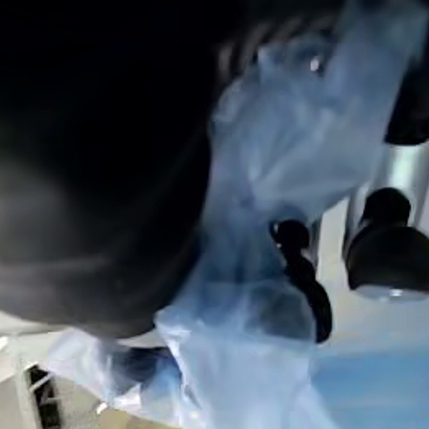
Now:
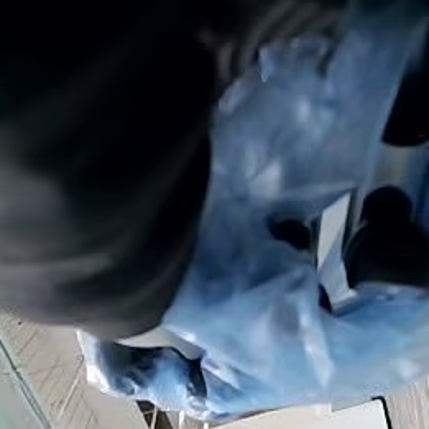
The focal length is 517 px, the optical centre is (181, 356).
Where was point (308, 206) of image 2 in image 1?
on the gripper
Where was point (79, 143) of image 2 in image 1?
on the gripper
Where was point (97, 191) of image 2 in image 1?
on the gripper
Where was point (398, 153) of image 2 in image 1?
on the gripper
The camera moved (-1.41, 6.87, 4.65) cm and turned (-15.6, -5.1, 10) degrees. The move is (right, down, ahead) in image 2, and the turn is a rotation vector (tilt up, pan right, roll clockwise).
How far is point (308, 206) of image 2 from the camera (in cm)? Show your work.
Match in image 1: it moves with the camera, so can't triangulate
Depth by eye ≈ 7.5 cm
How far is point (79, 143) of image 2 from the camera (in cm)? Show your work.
Match in image 1: it moves with the camera, so can't triangulate
Depth by eye ≈ 5.1 cm
